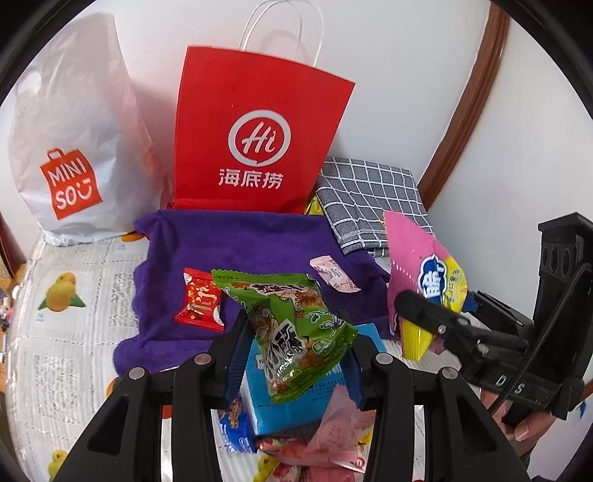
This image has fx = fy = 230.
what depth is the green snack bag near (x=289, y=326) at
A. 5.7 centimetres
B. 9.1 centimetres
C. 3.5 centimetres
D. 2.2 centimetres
B.
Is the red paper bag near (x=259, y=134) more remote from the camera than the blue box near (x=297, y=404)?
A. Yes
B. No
A.
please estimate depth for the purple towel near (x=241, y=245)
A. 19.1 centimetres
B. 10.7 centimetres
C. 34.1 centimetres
C.
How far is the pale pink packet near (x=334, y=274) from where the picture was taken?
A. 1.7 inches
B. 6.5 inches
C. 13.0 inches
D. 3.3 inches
C.
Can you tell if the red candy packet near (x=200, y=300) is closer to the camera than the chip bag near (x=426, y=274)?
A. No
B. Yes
A.
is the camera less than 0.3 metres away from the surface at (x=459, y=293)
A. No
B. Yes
B.
